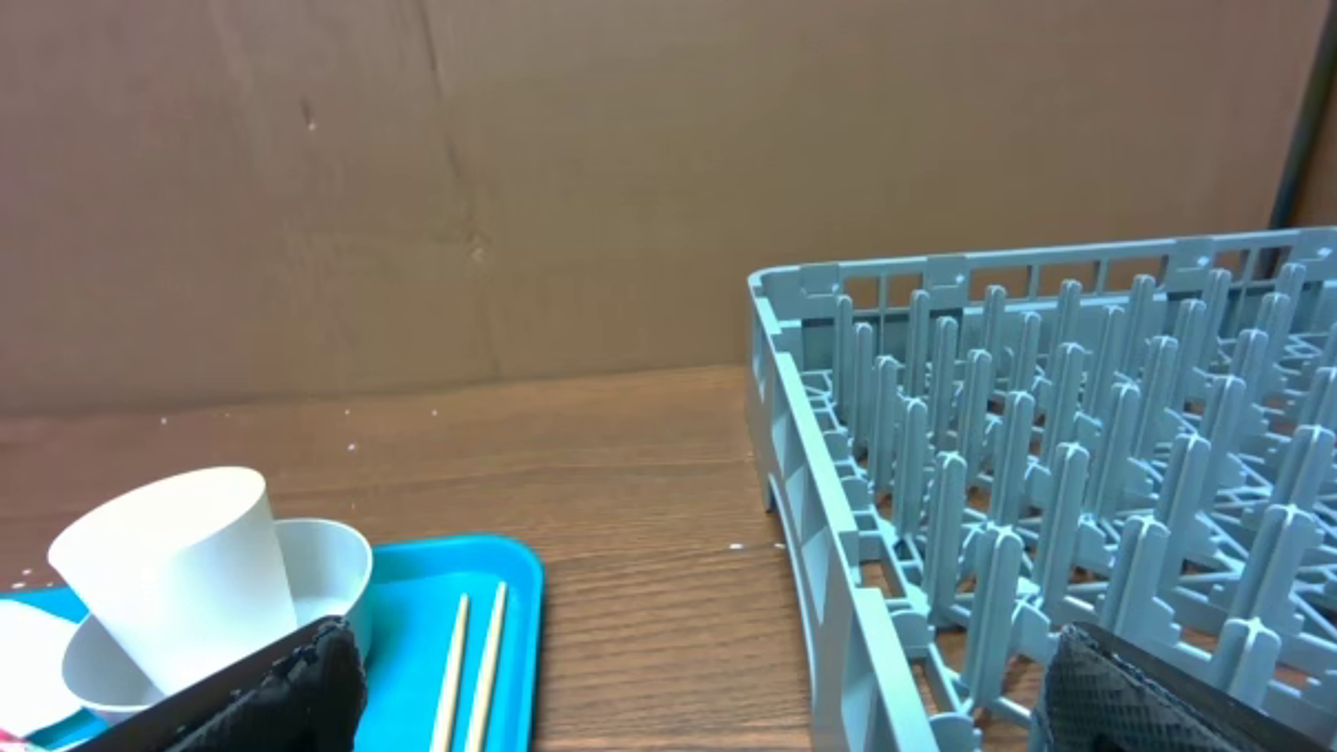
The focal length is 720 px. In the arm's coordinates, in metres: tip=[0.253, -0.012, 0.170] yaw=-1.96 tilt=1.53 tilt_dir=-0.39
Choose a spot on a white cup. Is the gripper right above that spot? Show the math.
White cup: pixel (169, 562)
Where the gripper would land: below the picture
Gap right in the picture ≈ -0.217 m
Gap up in the picture ≈ 0.150 m
Picture right, in the arm's axes = (cos(yaw), sin(yaw)) = (cos(-1.96), sin(-1.96)) = (-0.379, -0.925)
Picture up, in the arm's axes = (-sin(yaw), cos(yaw)) = (0.925, -0.379)
Move = gap right × picture right + gap up × picture up = -0.217 × (-0.379, -0.925) + 0.150 × (0.925, -0.379) = (0.221, 0.144) m
Goal = tip + move = (0.253, -0.012) + (0.221, 0.144) = (0.474, 0.132) m
Distance to move = √(0.221² + 0.144²) = 0.264 m
Lined up (within 0.02 m)? 0.264 ≥ 0.02, so no
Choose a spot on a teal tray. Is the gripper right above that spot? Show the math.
Teal tray: pixel (430, 571)
Where the gripper would land: below the picture
Gap right in the picture ≈ -0.163 m
Gap up in the picture ≈ 0.238 m
Picture right, in the arm's axes = (cos(yaw), sin(yaw)) = (cos(-1.96), sin(-1.96)) = (-0.379, -0.925)
Picture up, in the arm's axes = (-sin(yaw), cos(yaw)) = (0.925, -0.379)
Move = gap right × picture right + gap up × picture up = -0.163 × (-0.379, -0.925) + 0.238 × (0.925, -0.379) = (0.282, 0.061) m
Goal = tip + move = (0.253, -0.012) + (0.282, 0.061) = (0.535, 0.049) m
Distance to move = √(0.282² + 0.061²) = 0.289 m
Lined up (within 0.02 m)? 0.289 ≥ 0.02, so no
